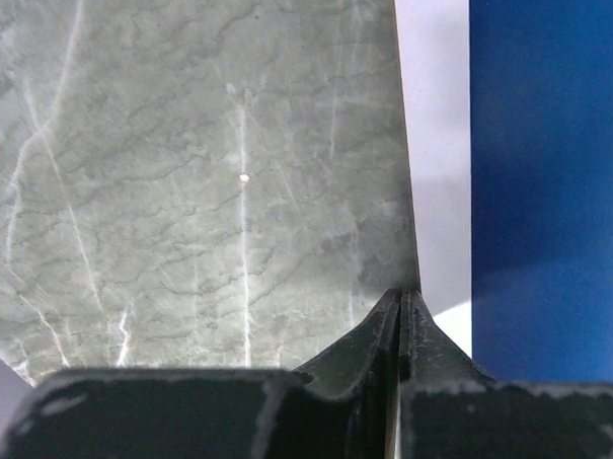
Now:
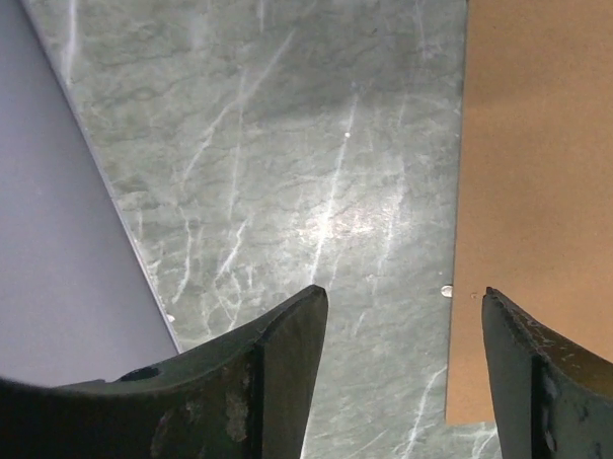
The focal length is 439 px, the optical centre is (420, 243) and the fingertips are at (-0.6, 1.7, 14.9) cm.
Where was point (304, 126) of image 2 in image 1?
[165, 169]
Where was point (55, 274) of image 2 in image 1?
out of view
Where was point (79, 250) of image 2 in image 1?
out of view
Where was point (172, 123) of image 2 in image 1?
out of view
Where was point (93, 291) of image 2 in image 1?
out of view
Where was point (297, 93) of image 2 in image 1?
[133, 114]
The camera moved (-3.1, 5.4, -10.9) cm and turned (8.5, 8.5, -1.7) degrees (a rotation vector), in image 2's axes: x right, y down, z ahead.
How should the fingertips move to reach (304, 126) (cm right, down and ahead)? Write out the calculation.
Match in image 1: (165, 169)
Lens distortion: small
With the camera's turn undone = (165, 169) rotated by (-8.5, -8.5, 1.7) degrees = (76, 221)
Disparity in x = 76 - 304 = -228 px
Pixels from centre = 76 - 420 = -344 px
Depth = (focal length * move right - pixels from centre * move ahead) / disparity = (439 * (-3.1) - (-344) * (-10.9)) / (-228) = (-1360.9 - 3749.6) / (-228) = -5110.5 / (-228) = 22.4 cm
Right of the camera = (x - centre x) * depth / focal length = (304 - 420) * 22.4 / 439 = -5.9 cm
Down from the camera = (y - centre y) * depth / focal length = (126 - 243) * 22.4 / 439 = -6.0 cm
From the fingertips = (right, down, depth) - fingertips = (-5.9, -6.0, 22.4) - (-0.6, 1.7, 14.9) = (-5.3, -7.7, 7.5) cm
Is that point where the fingertips would close? no
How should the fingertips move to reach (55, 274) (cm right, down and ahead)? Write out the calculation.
Match in image 1: out of view, so can't triangulate
Estimated depth ≈ 21.2 cm
Right of the camera ≈ -17.9 cm
Down from the camera ≈ 1.5 cm
From the fingertips = (right, down, depth) - fingertips = (-17.9, 1.5, 21.2) - (-0.6, 1.7, 14.9) = (-17.3, -0.2, 6.3) cm
Is that point where the fingertips would close? no
